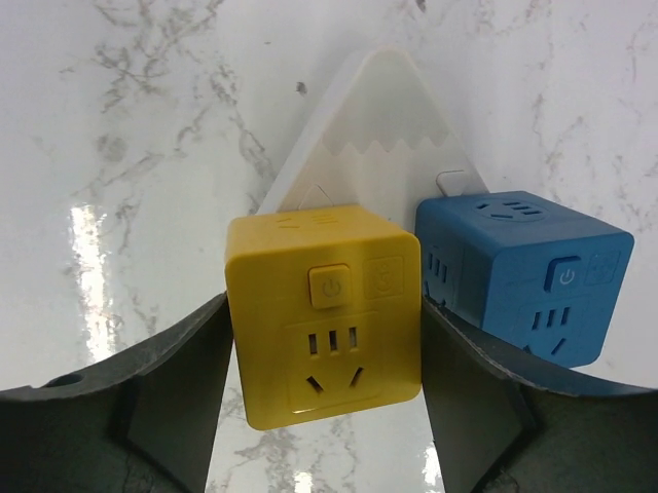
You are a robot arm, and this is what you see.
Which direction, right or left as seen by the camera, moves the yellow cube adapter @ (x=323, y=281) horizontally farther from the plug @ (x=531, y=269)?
Left
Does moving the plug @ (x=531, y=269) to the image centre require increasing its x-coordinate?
No
